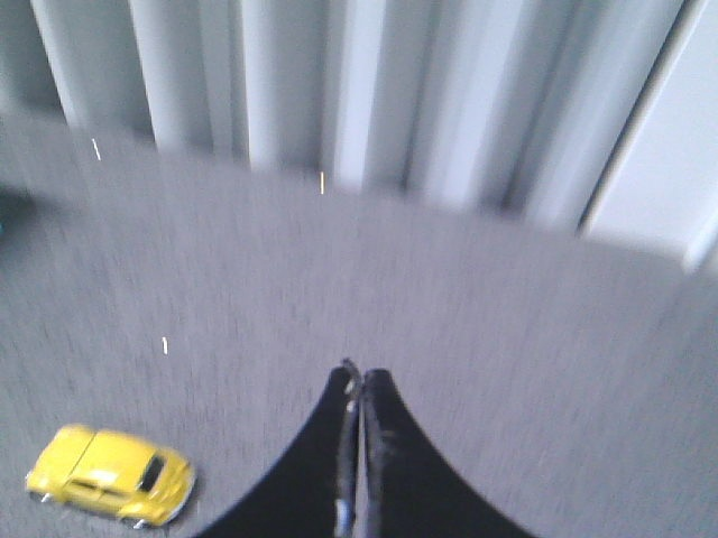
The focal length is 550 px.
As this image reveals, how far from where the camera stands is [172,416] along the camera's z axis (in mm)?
430

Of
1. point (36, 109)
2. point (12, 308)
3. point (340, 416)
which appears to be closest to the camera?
point (340, 416)

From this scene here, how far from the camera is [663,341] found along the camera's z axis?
1.764 feet

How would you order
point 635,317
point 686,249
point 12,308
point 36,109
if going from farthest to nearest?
point 36,109 → point 686,249 → point 635,317 → point 12,308

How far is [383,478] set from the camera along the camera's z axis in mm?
73

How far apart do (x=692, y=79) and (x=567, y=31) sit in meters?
0.122

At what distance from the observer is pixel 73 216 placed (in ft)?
1.926

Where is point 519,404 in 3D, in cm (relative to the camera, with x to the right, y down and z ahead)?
(13.3, 12.5, 46.8)

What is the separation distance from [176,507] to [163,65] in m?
0.469

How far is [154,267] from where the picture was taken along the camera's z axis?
545 millimetres

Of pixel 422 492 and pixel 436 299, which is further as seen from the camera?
pixel 436 299

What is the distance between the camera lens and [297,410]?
0.444 metres

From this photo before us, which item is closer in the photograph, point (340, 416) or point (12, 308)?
point (340, 416)

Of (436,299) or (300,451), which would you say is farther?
(436,299)

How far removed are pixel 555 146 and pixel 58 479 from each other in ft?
1.801

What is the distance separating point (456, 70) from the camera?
57.2 centimetres

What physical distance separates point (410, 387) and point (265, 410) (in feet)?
0.402

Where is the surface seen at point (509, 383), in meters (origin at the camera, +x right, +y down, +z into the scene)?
(0.128, 0.111, 0.482)

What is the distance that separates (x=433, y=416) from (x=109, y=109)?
54.9 centimetres

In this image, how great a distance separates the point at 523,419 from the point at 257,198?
14.75 inches

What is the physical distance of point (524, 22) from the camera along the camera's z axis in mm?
516

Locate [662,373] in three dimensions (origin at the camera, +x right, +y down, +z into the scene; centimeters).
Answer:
(27.4, 10.7, 50.7)

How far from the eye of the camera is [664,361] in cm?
51.8
